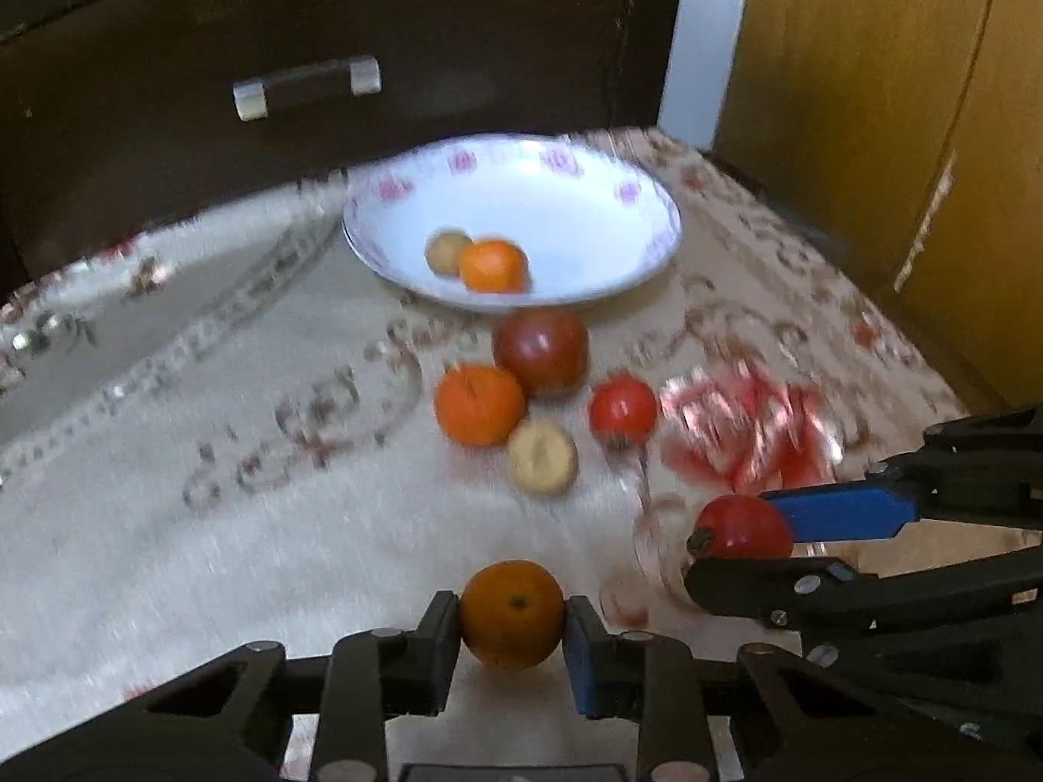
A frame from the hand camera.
**Question:** Zoomed in at the top of this image and scrolling down, which of the small tan fruit at (543,460) or the orange at (513,608) comes into view first?
A) the small tan fruit B) the orange
**Answer:** A) the small tan fruit

**Question:** In pixel coordinates with the origin at the top-left and y increasing downward, which has the smaller y value: the small tan fruit at (543,460) or the orange at (513,608)?
A) the small tan fruit B) the orange
**Answer:** A) the small tan fruit

**Question:** After a 180-degree roll of the camera about its lens axis, is the small red tomato at (734,525) pictured to the left or right of the orange at (513,608)?
A) left B) right
**Answer:** A) left

**Question:** If the two objects were actually the same size, which would look bigger in the image, the orange at (513,608) or the small tan fruit at (543,460)?
A) the small tan fruit B) the orange
**Answer:** B) the orange

**Question:** If the two objects were slid sideways until they lined up along the camera's line of sight, which would be blocked from view, the small tan fruit at (543,460) or the orange at (513,608)?
A) the orange B) the small tan fruit
**Answer:** B) the small tan fruit

**Question:** Does the orange at (513,608) sit sideways between the small red tomato at (734,525) and the image's left edge?
A) no B) yes
**Answer:** B) yes

